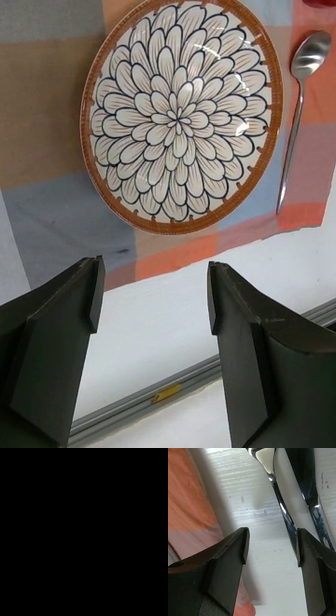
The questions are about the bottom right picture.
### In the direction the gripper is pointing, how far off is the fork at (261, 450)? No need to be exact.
About 0.04 m

